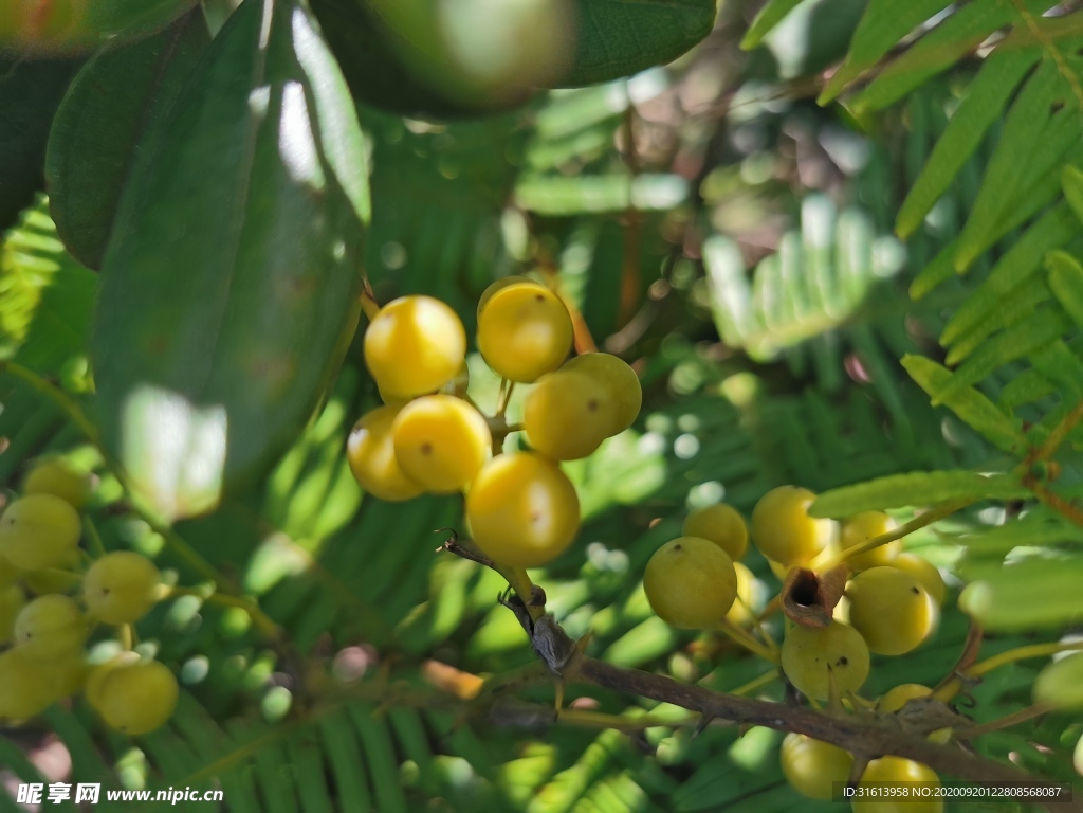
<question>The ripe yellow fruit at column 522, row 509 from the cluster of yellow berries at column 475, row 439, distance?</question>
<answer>about 0.8 centimetres</answer>
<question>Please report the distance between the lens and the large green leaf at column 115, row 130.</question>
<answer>about 10.3 centimetres</answer>
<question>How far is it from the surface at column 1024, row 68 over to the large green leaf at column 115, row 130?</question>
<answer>about 7.2 centimetres</answer>
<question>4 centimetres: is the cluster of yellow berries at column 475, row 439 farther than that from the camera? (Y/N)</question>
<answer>Y</answer>
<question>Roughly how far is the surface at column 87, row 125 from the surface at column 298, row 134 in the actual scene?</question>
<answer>about 2.2 centimetres</answer>
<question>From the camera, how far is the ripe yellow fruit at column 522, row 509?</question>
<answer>about 9.1 centimetres</answer>
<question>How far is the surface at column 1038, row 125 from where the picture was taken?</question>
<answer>about 8.8 centimetres</answer>
